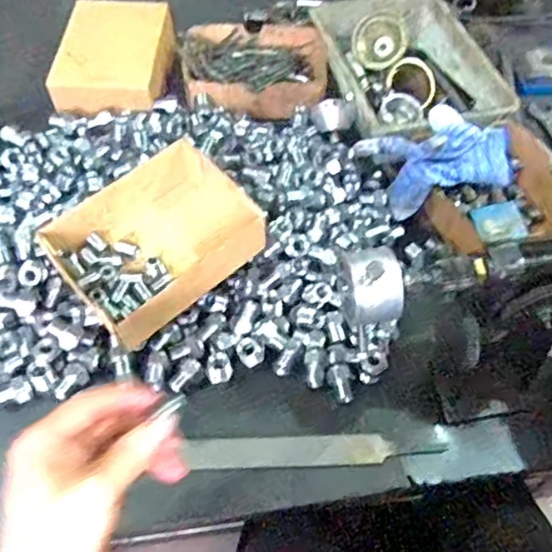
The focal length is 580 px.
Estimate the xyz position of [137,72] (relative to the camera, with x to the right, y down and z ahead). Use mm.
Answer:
(-162, -239, 683)

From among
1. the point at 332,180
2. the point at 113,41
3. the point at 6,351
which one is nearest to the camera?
the point at 6,351

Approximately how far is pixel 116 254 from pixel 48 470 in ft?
0.816

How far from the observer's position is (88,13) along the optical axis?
0.725 metres

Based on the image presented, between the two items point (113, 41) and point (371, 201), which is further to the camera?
point (113, 41)

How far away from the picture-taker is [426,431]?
48.9 centimetres

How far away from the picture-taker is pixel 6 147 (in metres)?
0.626

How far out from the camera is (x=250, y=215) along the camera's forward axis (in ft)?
1.605

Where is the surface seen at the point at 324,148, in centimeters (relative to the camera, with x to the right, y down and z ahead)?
(5.5, -14.7, 67.3)

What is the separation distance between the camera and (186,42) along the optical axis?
28.84 inches

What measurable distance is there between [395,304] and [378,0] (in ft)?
1.825

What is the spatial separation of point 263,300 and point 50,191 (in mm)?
251

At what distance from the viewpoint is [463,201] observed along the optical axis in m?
0.631

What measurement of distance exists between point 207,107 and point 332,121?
14.6 cm

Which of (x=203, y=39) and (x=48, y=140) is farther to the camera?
(x=203, y=39)

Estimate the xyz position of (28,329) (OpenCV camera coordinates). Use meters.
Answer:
(-0.215, 0.047, 0.498)

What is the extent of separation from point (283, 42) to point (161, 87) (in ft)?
0.570

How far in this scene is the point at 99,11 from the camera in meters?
0.728

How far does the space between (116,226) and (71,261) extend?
5.4cm

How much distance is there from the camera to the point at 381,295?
1.146 ft

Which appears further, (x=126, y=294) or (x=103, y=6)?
(x=103, y=6)

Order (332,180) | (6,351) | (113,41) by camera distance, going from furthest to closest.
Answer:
(113,41), (332,180), (6,351)

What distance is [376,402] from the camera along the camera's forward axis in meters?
0.496
